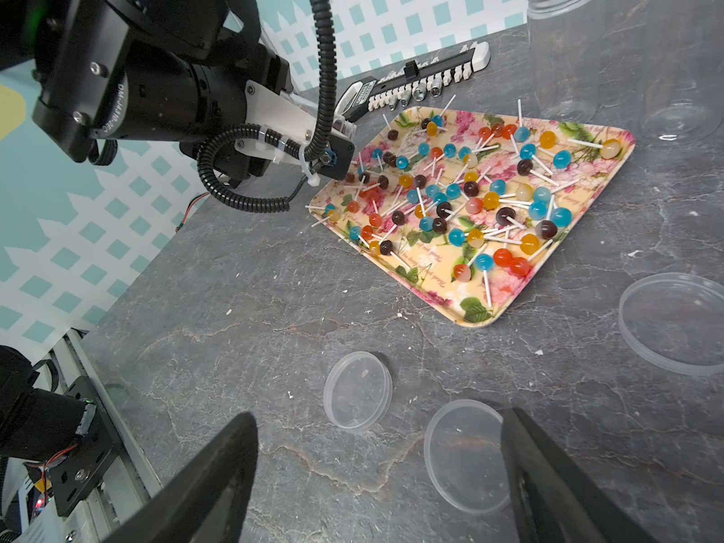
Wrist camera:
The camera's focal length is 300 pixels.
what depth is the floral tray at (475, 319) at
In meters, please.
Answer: Around 0.230 meters.
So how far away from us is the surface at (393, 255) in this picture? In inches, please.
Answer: About 12.0 inches from the camera.
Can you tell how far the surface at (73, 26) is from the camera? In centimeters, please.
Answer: The camera is 14.5 centimeters from the surface at (73, 26).
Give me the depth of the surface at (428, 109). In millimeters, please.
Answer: Roughly 415 millimeters.
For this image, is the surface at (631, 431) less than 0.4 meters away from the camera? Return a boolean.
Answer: true
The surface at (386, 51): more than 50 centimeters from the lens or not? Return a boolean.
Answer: true
